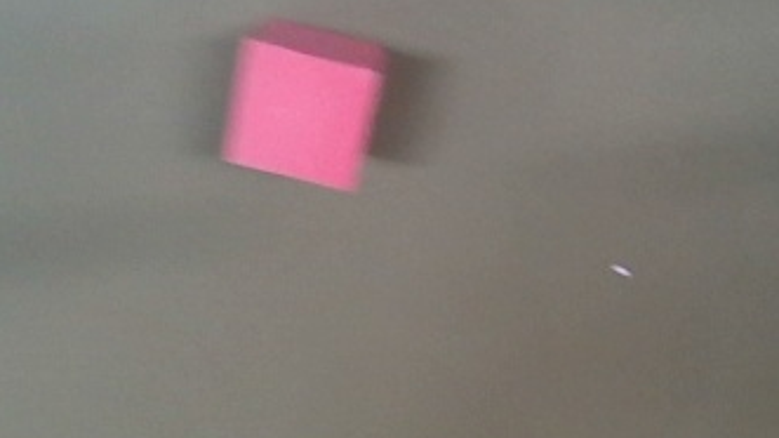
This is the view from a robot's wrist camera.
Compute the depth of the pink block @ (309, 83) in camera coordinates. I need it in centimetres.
41.0
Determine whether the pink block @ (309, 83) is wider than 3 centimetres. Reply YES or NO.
YES
